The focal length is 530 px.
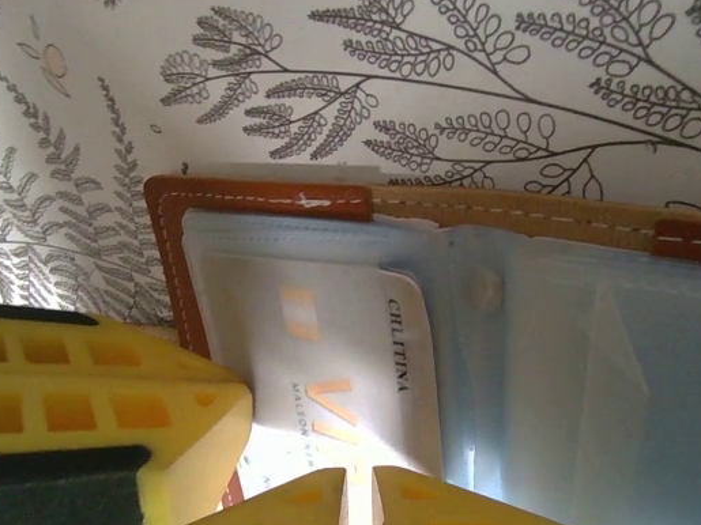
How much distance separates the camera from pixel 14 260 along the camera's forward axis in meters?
0.174

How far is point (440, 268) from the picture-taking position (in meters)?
0.087

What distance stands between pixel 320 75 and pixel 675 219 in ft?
0.193

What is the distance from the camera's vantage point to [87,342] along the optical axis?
0.108 meters

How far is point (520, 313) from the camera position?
8.2 centimetres

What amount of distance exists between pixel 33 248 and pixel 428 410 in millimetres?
136

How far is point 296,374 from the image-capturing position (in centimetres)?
11.2

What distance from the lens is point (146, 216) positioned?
130 mm

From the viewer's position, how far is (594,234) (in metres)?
0.075

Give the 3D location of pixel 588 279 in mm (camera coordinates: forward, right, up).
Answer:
(76, 34, -2)

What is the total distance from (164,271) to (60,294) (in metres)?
0.063

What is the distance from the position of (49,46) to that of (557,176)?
117 millimetres

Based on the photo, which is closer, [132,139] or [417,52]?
[417,52]

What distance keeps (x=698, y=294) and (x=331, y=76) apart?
0.211 ft

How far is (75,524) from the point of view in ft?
0.251

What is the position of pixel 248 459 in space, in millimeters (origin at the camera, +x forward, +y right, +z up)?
(135, -26, -51)

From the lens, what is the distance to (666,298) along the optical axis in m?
0.071

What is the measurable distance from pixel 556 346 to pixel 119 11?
0.347 feet

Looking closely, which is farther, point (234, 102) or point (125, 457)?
point (234, 102)

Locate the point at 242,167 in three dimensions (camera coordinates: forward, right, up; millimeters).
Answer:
(108, -22, 19)
